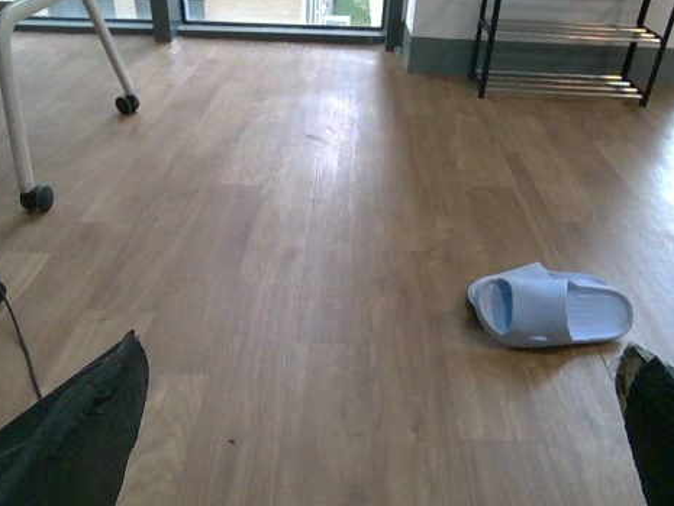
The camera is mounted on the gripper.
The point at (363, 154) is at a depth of 131.9 centimetres.
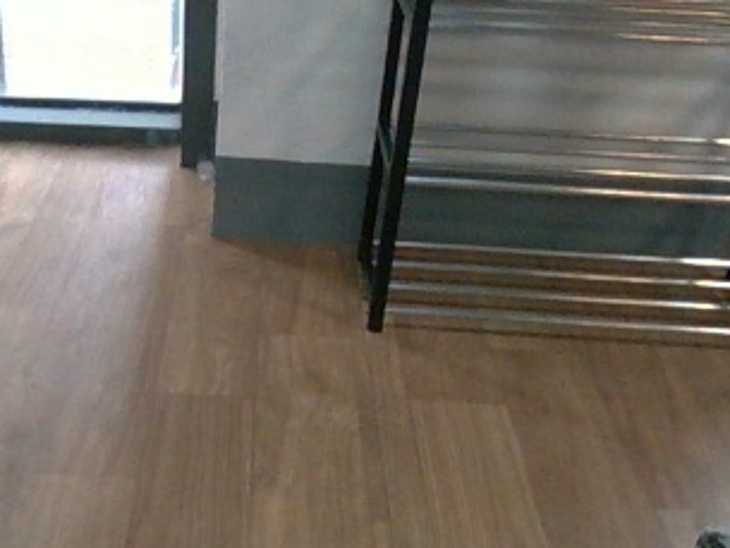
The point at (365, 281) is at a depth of 122.1 centimetres.
